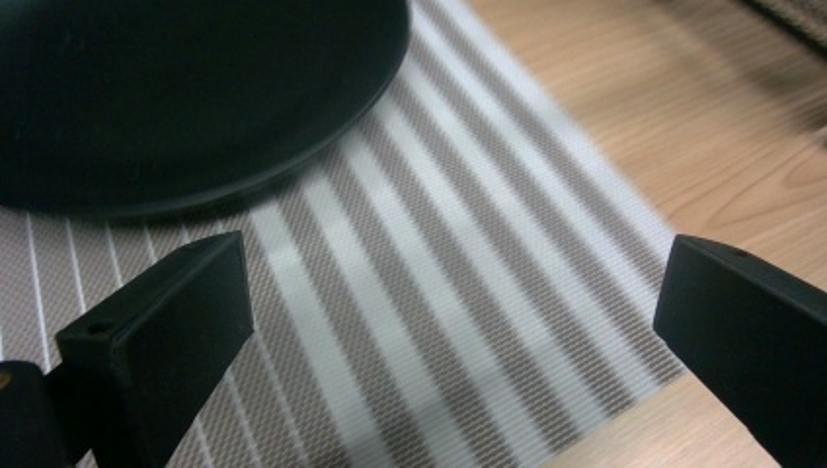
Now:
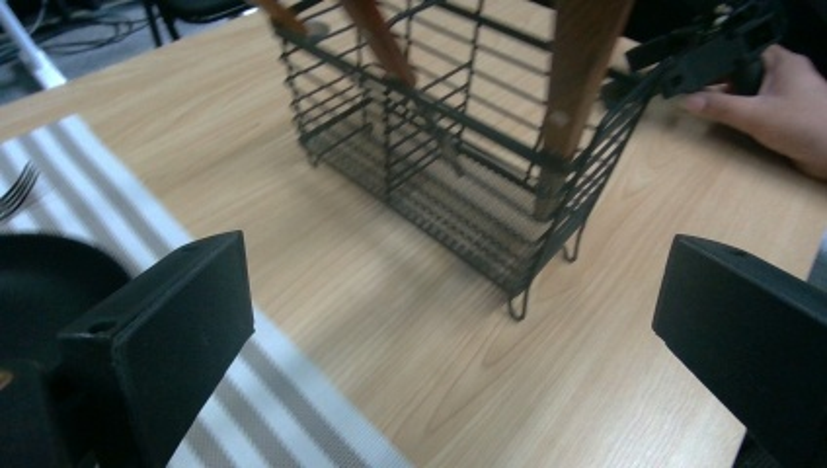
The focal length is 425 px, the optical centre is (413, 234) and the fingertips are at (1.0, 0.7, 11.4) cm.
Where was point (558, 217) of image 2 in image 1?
out of view
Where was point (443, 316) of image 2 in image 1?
[734, 121]
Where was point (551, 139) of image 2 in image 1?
out of view
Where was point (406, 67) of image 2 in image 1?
out of view
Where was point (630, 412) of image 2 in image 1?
out of view
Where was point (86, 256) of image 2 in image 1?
out of view
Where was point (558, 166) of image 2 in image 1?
out of view
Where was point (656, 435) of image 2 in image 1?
out of view
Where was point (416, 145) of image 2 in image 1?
out of view
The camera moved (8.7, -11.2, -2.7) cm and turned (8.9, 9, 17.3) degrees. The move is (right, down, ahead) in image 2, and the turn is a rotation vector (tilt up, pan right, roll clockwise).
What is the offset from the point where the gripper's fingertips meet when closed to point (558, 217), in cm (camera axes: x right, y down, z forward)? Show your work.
Match in image 1: out of view, so can't triangulate
Depth by eye ≈ 19.3 cm
Right of the camera = (x - centre x) × depth / focal length = (558 - 413) × 19.3 / 425 = 6.6 cm
Down from the camera = (y - centre y) × depth / focal length = (217 - 234) × 19.3 / 425 = -0.8 cm
Offset = (right, down, depth) - fingertips = (6.6, -0.8, 19.3) - (1.0, 0.7, 11.4) = (5.6, -1.5, 7.9) cm
Would closing now pinch that exact spot? no
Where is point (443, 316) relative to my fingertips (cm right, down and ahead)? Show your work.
Match in image 1: (734, 121)
Lens distortion: small
Without the rotation = (734, 121) rotated by (-8.9, -9, -17.3) degrees = (599, 126)
Parallax in y = 126 - 316 = -190 px
Pixels from centre = 126 - 234 = -108 px
Depth = (focal length × move down - pixels from centre × move ahead) / parallax = (425 × (-11.2) - (-108) × (-2.7)) / (-190) = (-4760 - 291.6) / (-190) = -5051.6 / (-190) = 26.6 cm
Right of the camera = (x - centre x) × depth / focal length = (443 - 413) × 26.6 / 425 = 1.9 cm
Down from the camera = (y - centre y) × depth / focal length = (316 - 234) × 26.6 / 425 = 5.1 cm
Offset = (right, down, depth) - fingertips = (1.9, 5.1, 26.6) - (1.0, 0.7, 11.4) = (0.9, 4.4, 15.2) cm
Would closing now pinch that exact spot? no
